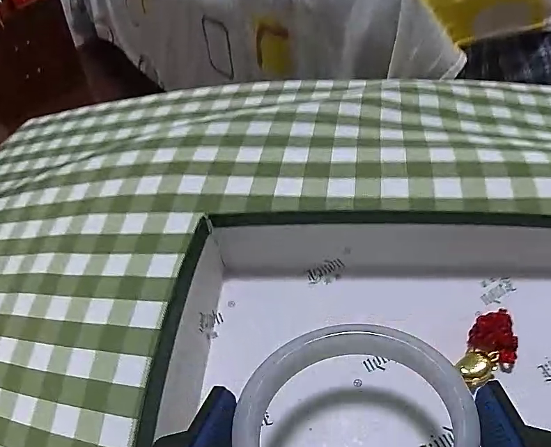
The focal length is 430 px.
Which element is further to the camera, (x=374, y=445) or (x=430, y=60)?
(x=430, y=60)

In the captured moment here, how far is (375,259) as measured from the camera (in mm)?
179

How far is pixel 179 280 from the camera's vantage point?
6.24 inches

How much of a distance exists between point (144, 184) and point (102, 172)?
0.04 metres

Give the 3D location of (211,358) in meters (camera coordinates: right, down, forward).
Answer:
(-0.028, 0.054, 0.169)

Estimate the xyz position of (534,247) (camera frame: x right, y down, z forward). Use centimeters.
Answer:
(10.9, 0.8, 15.8)

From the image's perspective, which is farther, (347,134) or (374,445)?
(347,134)

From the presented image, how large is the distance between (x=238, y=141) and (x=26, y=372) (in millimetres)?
185

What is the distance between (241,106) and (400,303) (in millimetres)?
241

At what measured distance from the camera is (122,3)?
108.6 cm

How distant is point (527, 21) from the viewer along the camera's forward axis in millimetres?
399

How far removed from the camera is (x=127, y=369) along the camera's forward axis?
17.3 centimetres

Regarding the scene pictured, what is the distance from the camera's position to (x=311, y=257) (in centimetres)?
18.4

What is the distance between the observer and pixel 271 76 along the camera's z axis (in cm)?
57.9

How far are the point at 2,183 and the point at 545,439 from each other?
0.44m

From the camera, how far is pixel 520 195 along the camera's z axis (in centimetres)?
20.1

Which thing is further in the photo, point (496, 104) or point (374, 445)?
point (496, 104)

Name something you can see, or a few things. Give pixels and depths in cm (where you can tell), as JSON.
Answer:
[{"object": "table", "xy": [73, 237], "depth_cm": 24.1}, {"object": "dark wooden nightstand", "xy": [24, 42]}, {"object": "shallow white-lined box", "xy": [491, 254], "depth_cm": 16.5}]
